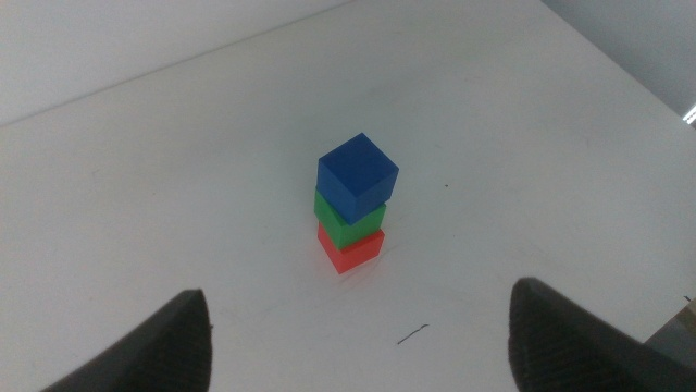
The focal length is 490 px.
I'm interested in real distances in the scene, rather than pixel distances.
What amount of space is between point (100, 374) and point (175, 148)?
562 millimetres

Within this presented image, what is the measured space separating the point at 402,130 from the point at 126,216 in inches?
13.69

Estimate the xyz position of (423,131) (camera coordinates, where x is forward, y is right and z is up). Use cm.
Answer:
(64.3, 9.2, 8.8)

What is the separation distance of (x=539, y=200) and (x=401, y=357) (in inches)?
10.17

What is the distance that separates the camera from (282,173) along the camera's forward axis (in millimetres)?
595

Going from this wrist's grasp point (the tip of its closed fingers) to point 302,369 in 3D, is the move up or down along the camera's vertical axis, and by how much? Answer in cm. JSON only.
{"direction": "down", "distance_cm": 13.5}

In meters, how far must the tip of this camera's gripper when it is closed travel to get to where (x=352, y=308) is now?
0.398

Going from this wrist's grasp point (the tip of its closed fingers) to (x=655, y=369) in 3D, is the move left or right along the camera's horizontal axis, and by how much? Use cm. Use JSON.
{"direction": "right", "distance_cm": 4.3}

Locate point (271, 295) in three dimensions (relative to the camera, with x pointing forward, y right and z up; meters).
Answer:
(0.510, -0.085, -0.101)

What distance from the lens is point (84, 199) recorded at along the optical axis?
55.8cm

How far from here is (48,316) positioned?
0.485 meters

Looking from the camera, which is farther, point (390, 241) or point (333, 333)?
point (390, 241)

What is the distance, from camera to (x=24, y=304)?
0.491m

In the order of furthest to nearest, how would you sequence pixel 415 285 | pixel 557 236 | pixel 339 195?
pixel 557 236
pixel 415 285
pixel 339 195

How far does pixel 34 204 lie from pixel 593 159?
26.33 inches

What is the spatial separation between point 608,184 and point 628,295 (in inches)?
5.76

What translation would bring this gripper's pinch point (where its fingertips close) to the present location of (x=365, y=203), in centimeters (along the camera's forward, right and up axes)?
(29.7, 0.7, 2.5)

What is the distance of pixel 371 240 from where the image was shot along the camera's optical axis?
48.6cm

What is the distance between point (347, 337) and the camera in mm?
491

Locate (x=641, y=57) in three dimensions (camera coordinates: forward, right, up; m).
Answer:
(0.828, 0.482, 0.237)

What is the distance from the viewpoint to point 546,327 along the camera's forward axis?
99 mm

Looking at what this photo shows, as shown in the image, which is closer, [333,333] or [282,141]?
[333,333]

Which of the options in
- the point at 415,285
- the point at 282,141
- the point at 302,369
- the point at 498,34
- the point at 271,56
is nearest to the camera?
the point at 302,369

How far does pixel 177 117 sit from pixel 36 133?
16.7cm

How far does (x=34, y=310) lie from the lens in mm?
487

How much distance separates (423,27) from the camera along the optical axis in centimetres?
75.4

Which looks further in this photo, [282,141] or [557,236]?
[282,141]
